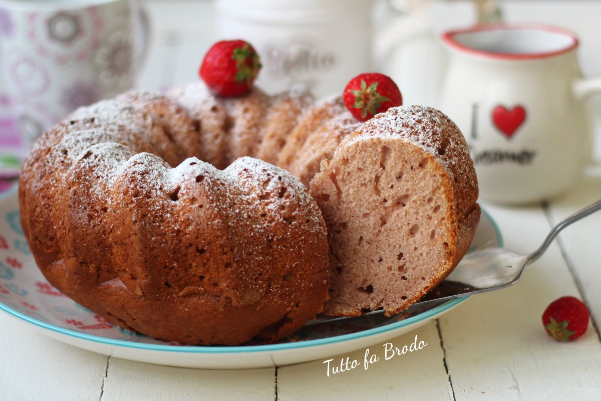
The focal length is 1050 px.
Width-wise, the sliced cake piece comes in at eight centimetres.
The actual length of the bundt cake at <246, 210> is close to twenty-one centimetres.
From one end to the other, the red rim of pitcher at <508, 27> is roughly eight centimetres.
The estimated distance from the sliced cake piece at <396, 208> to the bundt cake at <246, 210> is seven centimetres.
